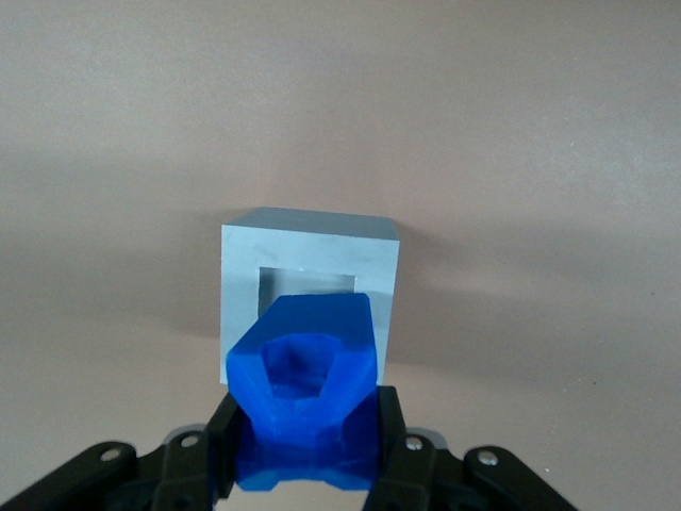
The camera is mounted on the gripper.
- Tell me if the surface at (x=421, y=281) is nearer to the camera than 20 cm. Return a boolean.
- False
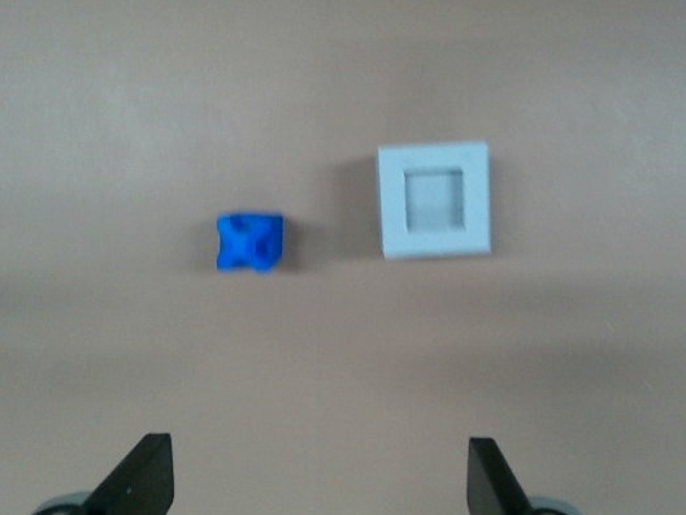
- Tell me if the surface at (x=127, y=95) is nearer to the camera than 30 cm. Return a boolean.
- False
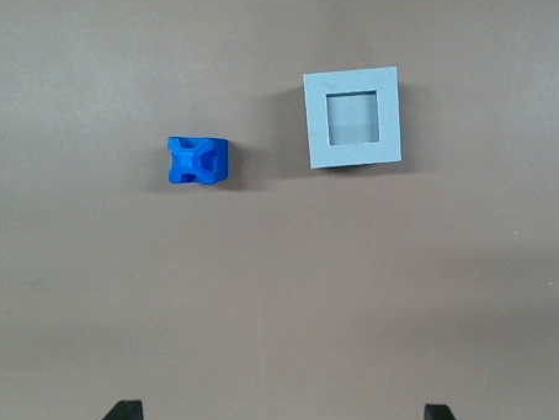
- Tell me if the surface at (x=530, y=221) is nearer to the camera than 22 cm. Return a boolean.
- False
